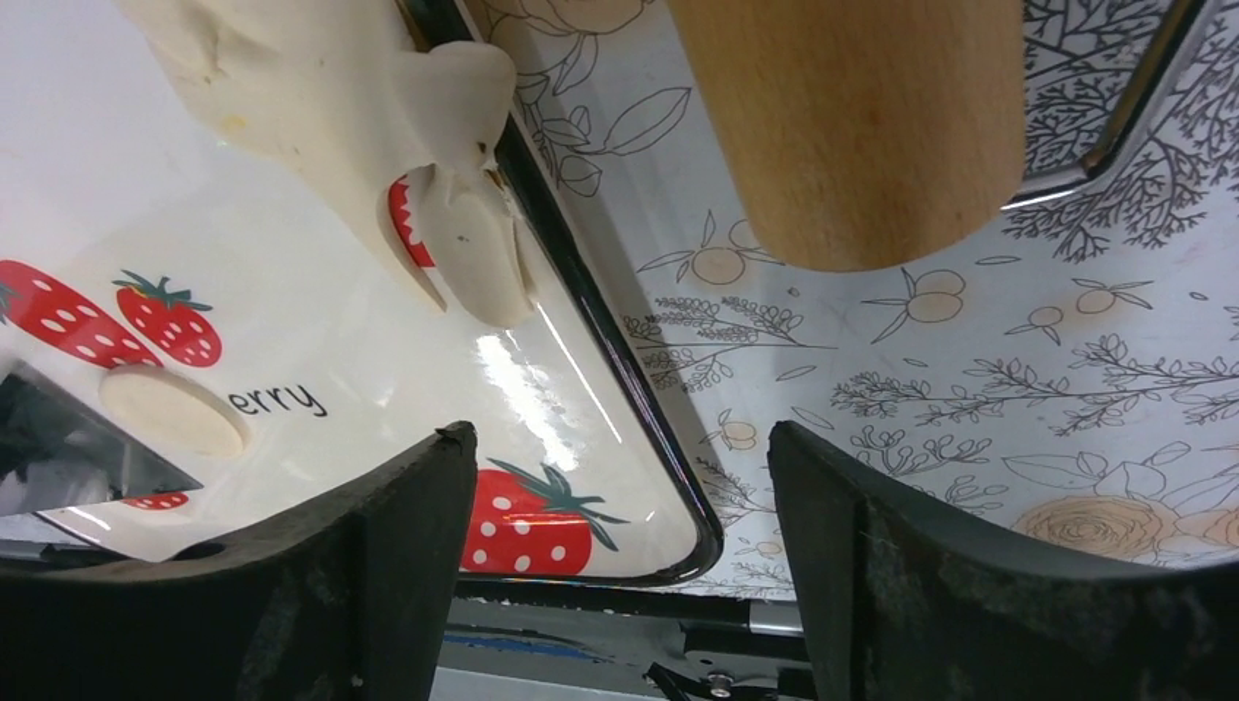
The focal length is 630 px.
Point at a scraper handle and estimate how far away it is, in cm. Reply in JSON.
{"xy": [862, 94], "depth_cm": 7.0}
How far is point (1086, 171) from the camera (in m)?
0.110
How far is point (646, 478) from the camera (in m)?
0.204
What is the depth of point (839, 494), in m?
0.102
